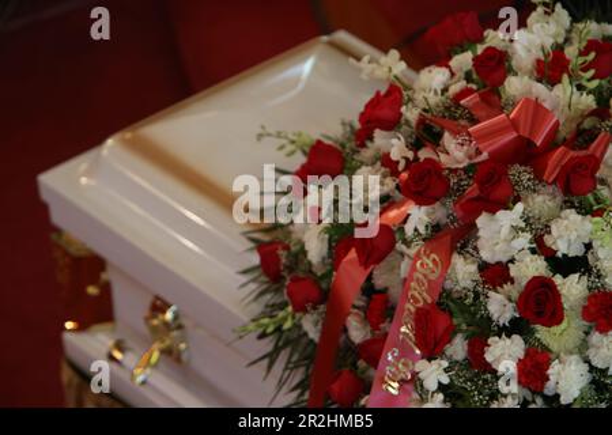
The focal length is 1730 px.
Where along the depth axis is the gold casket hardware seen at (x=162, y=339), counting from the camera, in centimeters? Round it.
289 cm
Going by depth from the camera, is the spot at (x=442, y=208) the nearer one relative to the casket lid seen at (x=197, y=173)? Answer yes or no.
yes
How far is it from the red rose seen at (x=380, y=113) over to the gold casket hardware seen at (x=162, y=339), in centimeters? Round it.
67 cm
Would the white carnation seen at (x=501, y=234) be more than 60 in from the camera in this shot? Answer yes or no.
yes
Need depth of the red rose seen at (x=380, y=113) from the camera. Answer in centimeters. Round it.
244 cm
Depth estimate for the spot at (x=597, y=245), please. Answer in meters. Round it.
2.22 m
